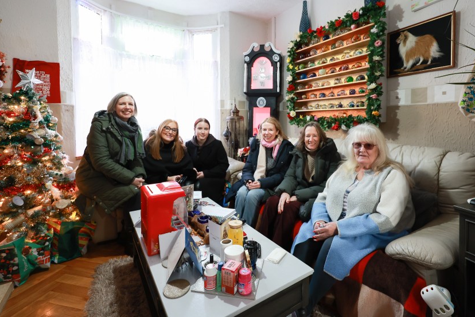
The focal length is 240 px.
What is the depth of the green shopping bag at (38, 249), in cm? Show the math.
Edges: (48, 228), (48, 268)
Real size ~ 30.6 cm
Size in the image = 268 - 228 = 40 px
Depth = focal length * real size / size in the image = 240 * 30.6 / 40 = 183.6 cm
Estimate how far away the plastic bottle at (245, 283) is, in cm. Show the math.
Edges: (244, 267), (244, 296)
Real size ~ 11.1 cm
Size in the image = 296 - 267 = 29 px
Depth = focal length * real size / size in the image = 240 * 11.1 / 29 = 91.9 cm
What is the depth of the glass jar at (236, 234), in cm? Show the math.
Edges: (236, 219), (236, 244)
Real size ~ 12.4 cm
Size in the image = 244 - 219 = 25 px
Depth = focal length * real size / size in the image = 240 * 12.4 / 25 = 119.0 cm
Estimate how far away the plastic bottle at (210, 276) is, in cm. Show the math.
Edges: (210, 263), (210, 290)
Real size ~ 10.7 cm
Size in the image = 290 - 263 = 27 px
Depth = focal length * real size / size in the image = 240 * 10.7 / 27 = 95.1 cm
